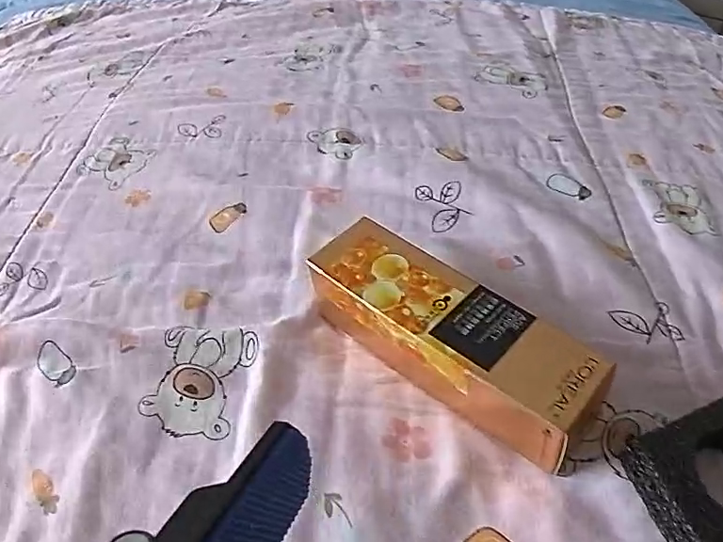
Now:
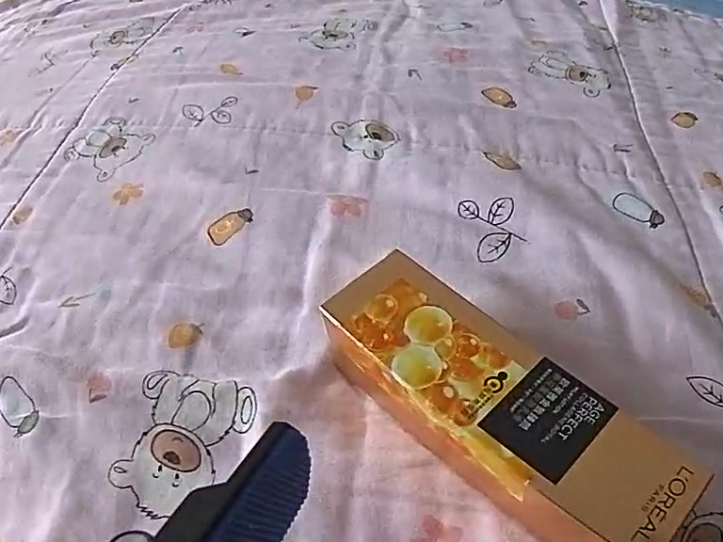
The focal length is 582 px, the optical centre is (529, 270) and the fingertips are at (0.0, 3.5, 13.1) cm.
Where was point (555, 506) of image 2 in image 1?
[490, 391]
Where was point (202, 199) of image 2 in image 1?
[203, 197]
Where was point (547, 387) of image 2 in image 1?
[481, 305]
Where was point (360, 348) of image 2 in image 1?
[338, 287]
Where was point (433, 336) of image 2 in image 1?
[394, 274]
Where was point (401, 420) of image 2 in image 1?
[373, 349]
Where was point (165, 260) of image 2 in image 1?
[176, 245]
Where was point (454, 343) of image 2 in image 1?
[410, 278]
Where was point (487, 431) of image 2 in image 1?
[436, 337]
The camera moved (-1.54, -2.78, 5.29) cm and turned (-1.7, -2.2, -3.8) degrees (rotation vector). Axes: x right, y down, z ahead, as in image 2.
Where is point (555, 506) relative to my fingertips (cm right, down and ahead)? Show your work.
Match in image 1: (490, 391)
Lens distortion: too large to triangulate
Depth by eye ≈ 14.2 cm
Right of the camera ≈ 0.7 cm
Down from the camera ≈ 6.1 cm
From the fingertips = (right, down, depth) - fingertips = (0.7, 6.1, 14.2) - (0.0, 3.5, 13.1) = (0.7, 2.6, 1.1) cm
If I closed now, would that point be between the fingertips? no
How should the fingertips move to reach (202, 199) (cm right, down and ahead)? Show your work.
Match in image 1: (203, 197)
Lens distortion: too large to triangulate
Depth by eye ≈ 24.3 cm
Right of the camera ≈ -15.5 cm
Down from the camera ≈ -3.4 cm
From the fingertips = (right, down, depth) - fingertips = (-15.5, -3.4, 24.3) - (0.0, 3.5, 13.1) = (-15.5, -6.9, 11.2) cm
If I closed now, would that point be between the fingertips? no
